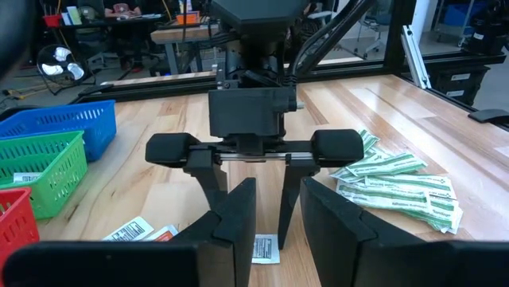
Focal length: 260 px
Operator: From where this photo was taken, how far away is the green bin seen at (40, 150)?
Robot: 0.337 metres
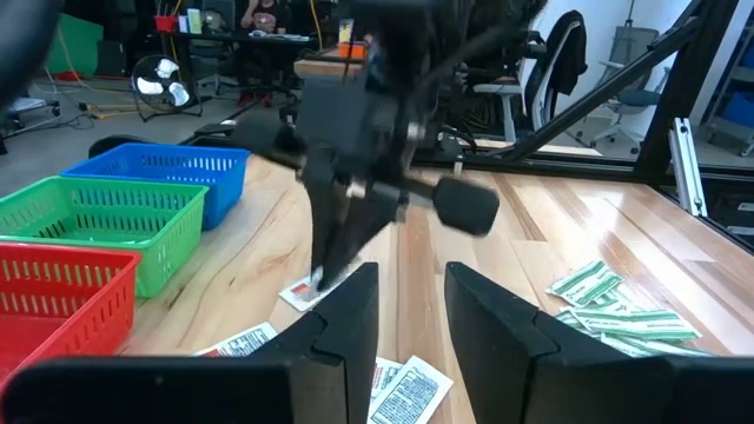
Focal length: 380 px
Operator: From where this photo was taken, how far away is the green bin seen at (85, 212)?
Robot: 0.370 metres
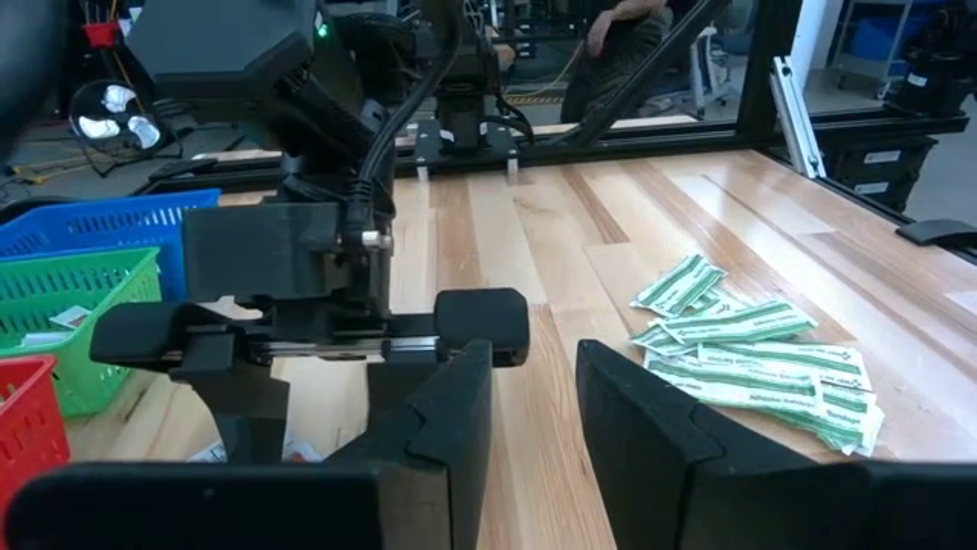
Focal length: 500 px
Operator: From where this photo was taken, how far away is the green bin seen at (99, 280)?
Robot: 0.337 metres
